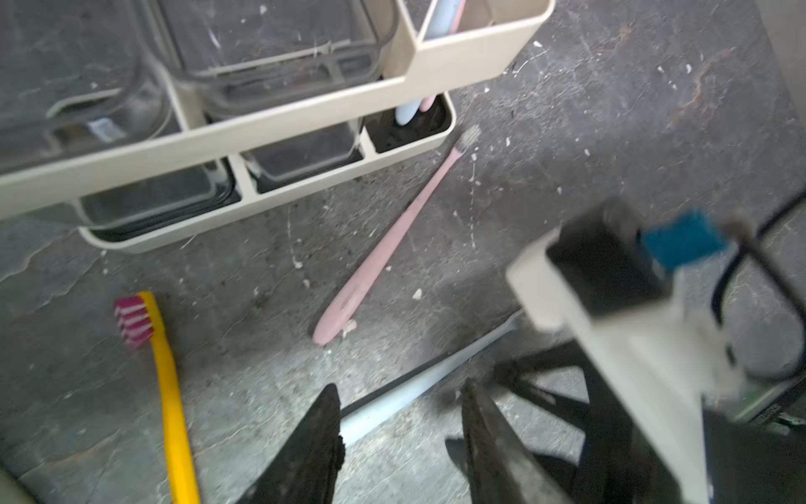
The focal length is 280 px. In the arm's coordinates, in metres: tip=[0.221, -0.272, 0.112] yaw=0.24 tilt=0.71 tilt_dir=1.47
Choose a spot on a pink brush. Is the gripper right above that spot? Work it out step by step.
Pink brush: pixel (393, 236)
Where the gripper would land: (362, 350)
Gap right in the picture ~ 0.020 m
Gap up in the picture ~ 0.073 m
Picture right, in the arm's axes = (cos(yaw), sin(yaw)) = (cos(0.24), sin(0.24)) = (0.971, 0.238)
Picture up, in the arm's axes = (-sin(yaw), cos(yaw)) = (-0.238, 0.971)
Move = gap right * picture right + gap up * picture up = 0.020 * (0.971, 0.238) + 0.073 * (-0.238, 0.971) = (0.002, 0.076) m
Target = tip + move = (0.221, -0.272) + (0.002, 0.076) = (0.223, -0.196) m
Distance to move = sqrt(0.002**2 + 0.076**2) = 0.076 m
Lined up (within 0.02 m)? 0.076 >= 0.02, so no
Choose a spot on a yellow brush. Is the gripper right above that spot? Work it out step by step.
Yellow brush: pixel (168, 374)
Where the gripper would land: (362, 350)
Gap right in the picture ~ -0.107 m
Gap up in the picture ~ -0.007 m
Picture right, in the arm's axes = (cos(yaw), sin(yaw)) = (cos(0.24), sin(0.24)) = (0.971, 0.238)
Picture up, in the arm's axes = (-sin(yaw), cos(yaw)) = (-0.238, 0.971)
Move = gap right * picture right + gap up * picture up = -0.107 * (0.971, 0.238) + (-0.007) * (-0.238, 0.971) = (-0.102, -0.032) m
Target = tip + move = (0.221, -0.272) + (-0.102, -0.032) = (0.119, -0.304) m
Distance to move = sqrt((-0.102)**2 + (-0.032)**2) = 0.107 m
Lined up (within 0.02 m)? 0.107 >= 0.02, so no
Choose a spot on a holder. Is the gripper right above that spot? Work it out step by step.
Holder: pixel (458, 61)
Where the gripper would land: (362, 350)
Gap right in the picture ~ 0.020 m
Gap up in the picture ~ 0.120 m
Picture right, in the arm's axes = (cos(yaw), sin(yaw)) = (cos(0.24), sin(0.24)) = (0.971, 0.238)
Picture up, in the arm's axes = (-sin(yaw), cos(yaw)) = (-0.238, 0.971)
Move = gap right * picture right + gap up * picture up = 0.020 * (0.971, 0.238) + 0.120 * (-0.238, 0.971) = (-0.009, 0.121) m
Target = tip + move = (0.221, -0.272) + (-0.009, 0.121) = (0.212, -0.151) m
Distance to move = sqrt((-0.009)**2 + 0.121**2) = 0.121 m
Lined up (within 0.02 m)? 0.121 >= 0.02, so no
